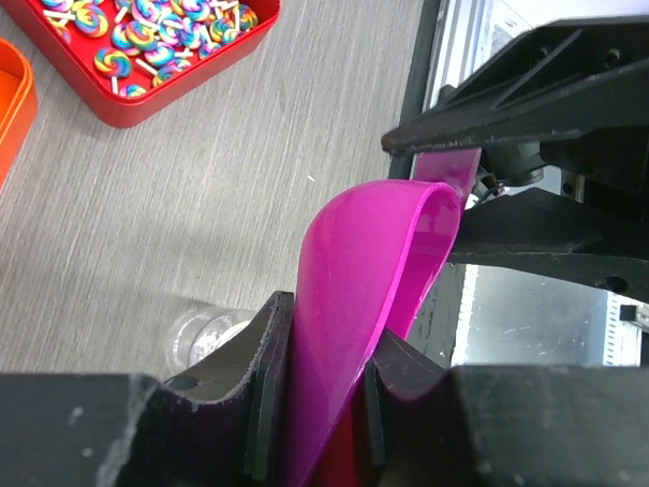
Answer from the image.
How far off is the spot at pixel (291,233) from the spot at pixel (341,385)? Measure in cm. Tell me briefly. My estimate is 34.3 centimeters.
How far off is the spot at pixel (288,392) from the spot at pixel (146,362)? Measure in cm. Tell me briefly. My estimate is 29.1 centimeters.
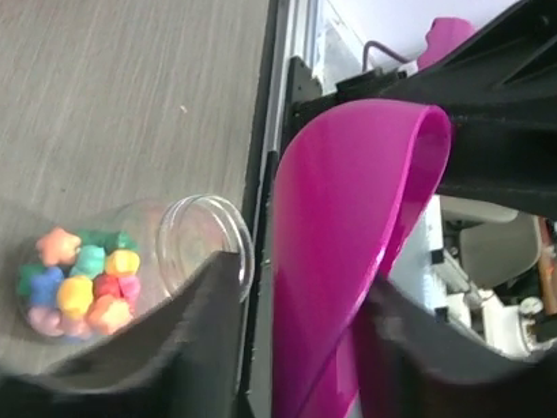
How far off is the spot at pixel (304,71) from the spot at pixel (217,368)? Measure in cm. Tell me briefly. My estimate is 61.9 centimeters.
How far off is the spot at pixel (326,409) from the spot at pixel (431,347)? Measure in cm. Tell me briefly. My estimate is 5.8 centimeters.
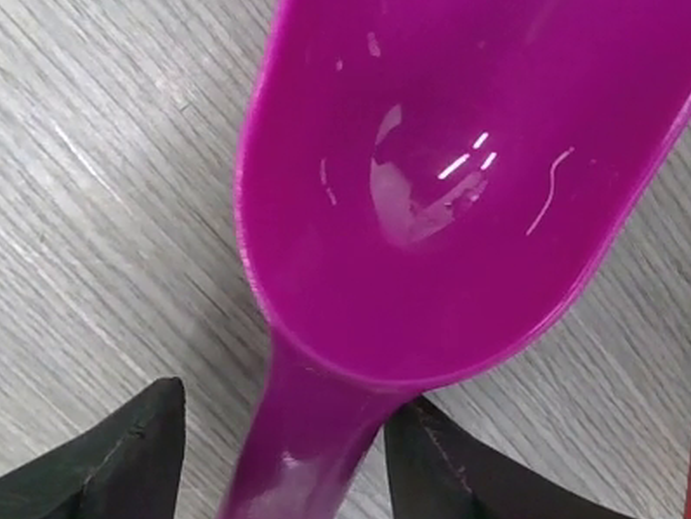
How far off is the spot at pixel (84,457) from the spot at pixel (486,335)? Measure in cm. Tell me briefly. My estimate is 6.6 centimeters.
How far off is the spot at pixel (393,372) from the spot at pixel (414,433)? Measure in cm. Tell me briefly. My estimate is 1.2 centimeters.
